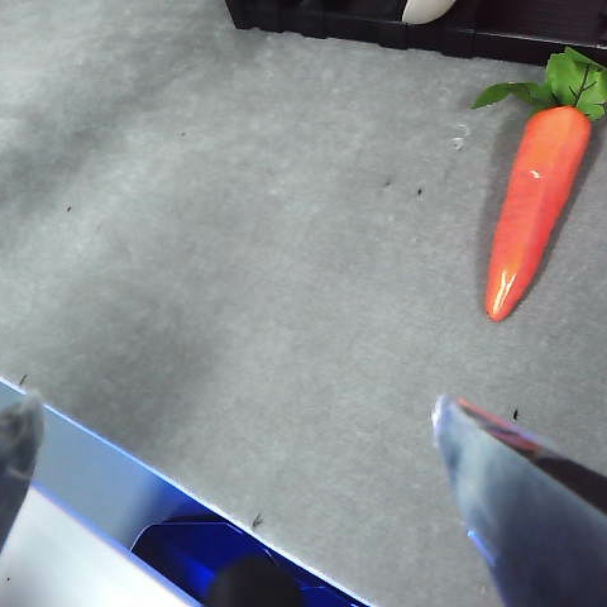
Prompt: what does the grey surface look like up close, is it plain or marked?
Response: it's a mottled grey with a few small dark specks scattered on it.

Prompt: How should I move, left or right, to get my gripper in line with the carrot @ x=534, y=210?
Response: right

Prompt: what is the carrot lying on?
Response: it's lying on the grey surface.

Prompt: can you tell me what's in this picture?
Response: a carrot with green leaves lies on a grey surface, with a black tray-like object at the top, something blue and white at the bottom left, and gripper tips at the lower edges.

